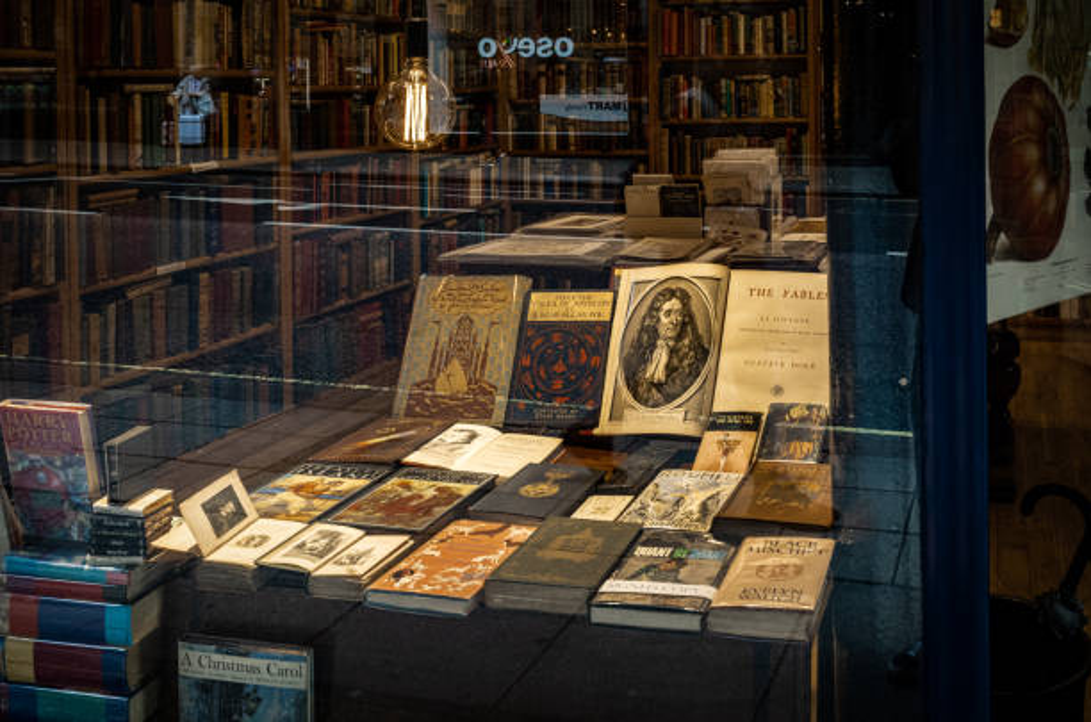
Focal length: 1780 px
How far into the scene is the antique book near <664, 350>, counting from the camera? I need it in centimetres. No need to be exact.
271

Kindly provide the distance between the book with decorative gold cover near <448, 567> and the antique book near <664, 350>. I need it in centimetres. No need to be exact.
49

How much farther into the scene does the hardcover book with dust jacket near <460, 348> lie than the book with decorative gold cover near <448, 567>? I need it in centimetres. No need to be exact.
37

